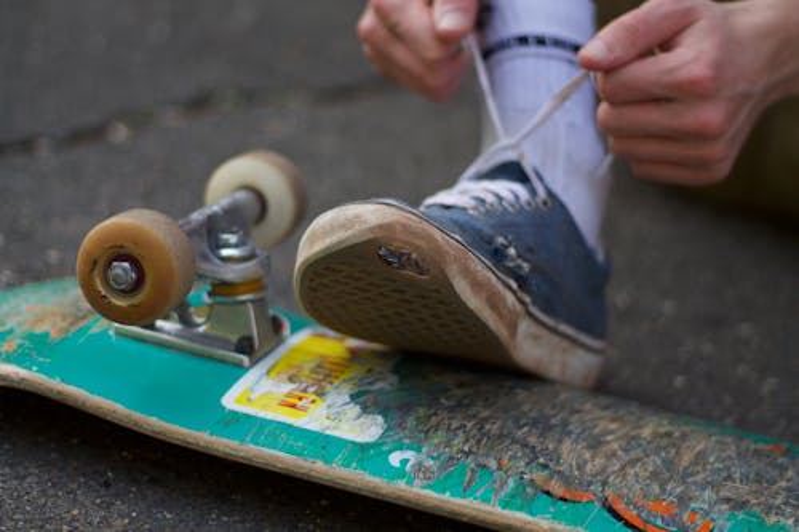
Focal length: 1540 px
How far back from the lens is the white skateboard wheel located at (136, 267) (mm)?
Approximately 729 millimetres.
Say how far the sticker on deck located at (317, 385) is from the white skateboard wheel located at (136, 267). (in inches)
Approximately 4.7 inches.
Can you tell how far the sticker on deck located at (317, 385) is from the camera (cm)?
Approximately 79.2 centimetres.
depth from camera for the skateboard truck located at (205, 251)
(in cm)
Approximately 80.2 centimetres.
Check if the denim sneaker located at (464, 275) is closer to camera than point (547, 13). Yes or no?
Yes.
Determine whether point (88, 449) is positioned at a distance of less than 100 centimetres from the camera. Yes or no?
Yes.
